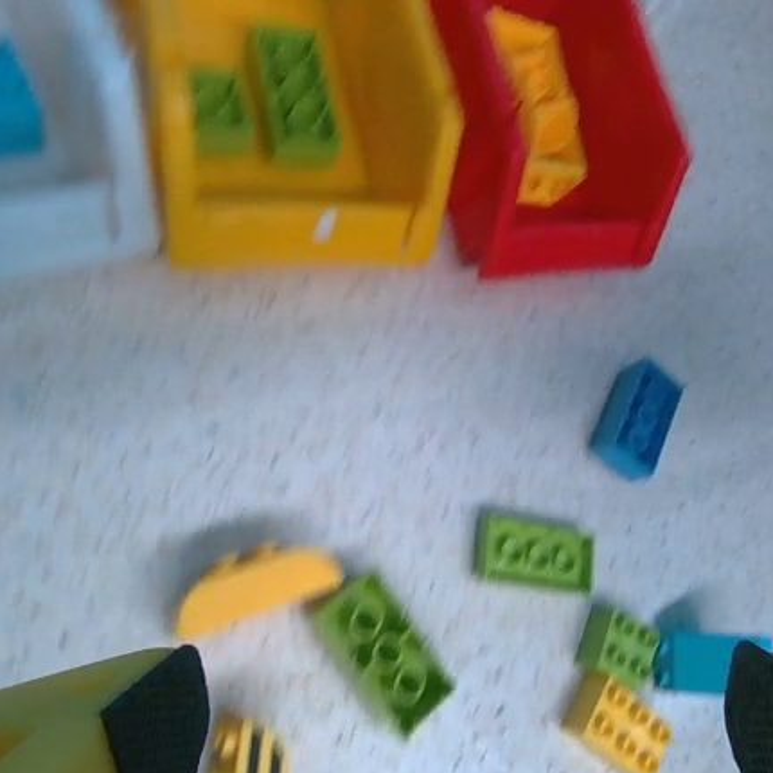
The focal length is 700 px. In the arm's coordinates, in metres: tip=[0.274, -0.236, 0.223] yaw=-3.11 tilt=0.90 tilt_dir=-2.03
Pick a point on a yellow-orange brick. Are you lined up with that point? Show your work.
Yellow-orange brick: at (531, 99)
Going straight down, the gripper lands at: (191, 651)
Gap right in the image: about 0.135 m
Gap up in the image: about 0.287 m
Image right, in the arm's axes = (cos(yaw), sin(yaw)) = (cos(-3.11), sin(-3.11)) = (-1.000, -0.032)
Image up, in the arm's axes = (-sin(yaw), cos(yaw)) = (0.032, -1.000)
Move = gap right * image right + gap up * image up = 0.135 * (-1.000, -0.032) + 0.287 * (0.032, -1.000) = (-0.126, -0.291) m
Goal = tip + move = (0.274, -0.236) + (-0.126, -0.291) = (0.148, -0.527) m
Length of the move = sqrt((-0.126)^2 + (-0.291)^2) = 0.317 m
Lined up (within 0.02 m)? 0.317 >= 0.02, so no
